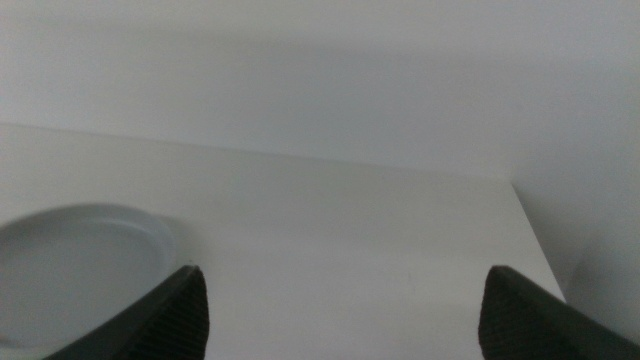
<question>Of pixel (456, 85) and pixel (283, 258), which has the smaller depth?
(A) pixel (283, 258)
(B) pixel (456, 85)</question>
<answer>(A) pixel (283, 258)</answer>
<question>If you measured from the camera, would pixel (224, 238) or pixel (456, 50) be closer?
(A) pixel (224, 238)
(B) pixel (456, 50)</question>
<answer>(A) pixel (224, 238)</answer>
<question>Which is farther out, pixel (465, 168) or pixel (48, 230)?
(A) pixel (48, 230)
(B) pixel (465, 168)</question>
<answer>(B) pixel (465, 168)</answer>
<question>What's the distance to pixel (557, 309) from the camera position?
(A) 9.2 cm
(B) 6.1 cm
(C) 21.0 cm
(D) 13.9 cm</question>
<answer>(A) 9.2 cm</answer>
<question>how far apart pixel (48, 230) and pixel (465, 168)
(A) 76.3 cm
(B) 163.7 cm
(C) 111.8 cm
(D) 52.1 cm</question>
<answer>(D) 52.1 cm</answer>
